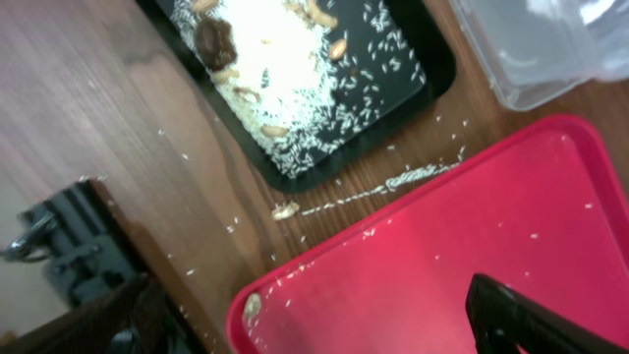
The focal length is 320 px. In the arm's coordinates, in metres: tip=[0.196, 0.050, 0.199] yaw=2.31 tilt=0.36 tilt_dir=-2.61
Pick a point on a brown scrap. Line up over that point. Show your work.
Brown scrap: at (285, 208)
Spot straight below the gripper: (297, 191)
Error right in the picture ~ -0.011 m
Error up in the picture ~ -0.020 m
Picture right, in the arm's axes = (cos(yaw), sin(yaw)) = (cos(2.31), sin(2.31)) = (-0.674, 0.739)
Picture up, in the arm's axes = (-sin(yaw), cos(yaw)) = (-0.739, -0.674)
Move = error right * picture right + error up * picture up = -0.011 * (-0.674, 0.739) + (-0.020) * (-0.739, -0.674) = (0.022, 0.005) m
Goal = tip + move = (0.196, 0.050) + (0.022, 0.005) = (0.218, 0.055) m
Distance to move = sqrt(0.022**2 + 0.005**2) = 0.023 m
Lined up to begin with (within 0.02 m)? 0.023 >= 0.02, so no
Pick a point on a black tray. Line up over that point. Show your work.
Black tray: at (413, 88)
Spot straight below the gripper: (297, 191)
Error right in the picture ~ 0.108 m
Error up in the picture ~ 0.096 m
Picture right, in the arm's axes = (cos(yaw), sin(yaw)) = (cos(2.31), sin(2.31)) = (-0.674, 0.739)
Picture up, in the arm's axes = (-sin(yaw), cos(yaw)) = (-0.739, -0.674)
Move = error right * picture right + error up * picture up = 0.108 * (-0.674, 0.739) + 0.096 * (-0.739, -0.674) = (-0.144, 0.015) m
Goal = tip + move = (0.196, 0.050) + (-0.144, 0.015) = (0.052, 0.065) m
Distance to move = sqrt((-0.144)**2 + 0.015**2) = 0.145 m
Lined up to begin with (within 0.02 m)? 0.145 >= 0.02, so no
